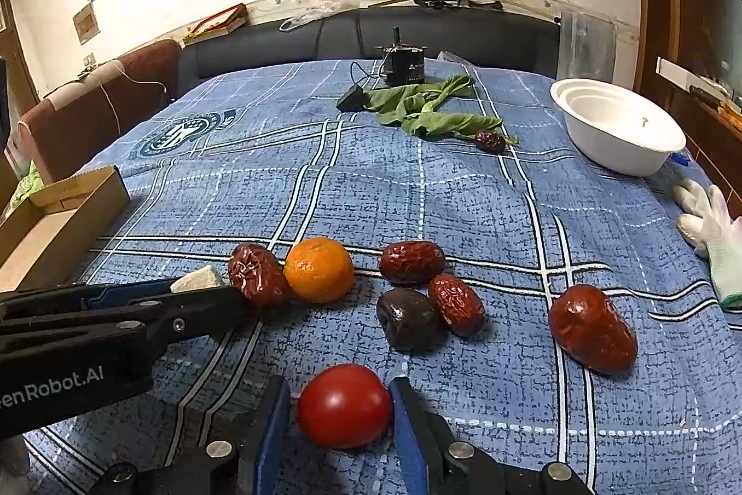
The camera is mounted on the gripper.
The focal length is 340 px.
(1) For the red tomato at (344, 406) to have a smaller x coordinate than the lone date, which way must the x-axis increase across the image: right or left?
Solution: Right
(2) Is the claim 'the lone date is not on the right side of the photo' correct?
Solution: No
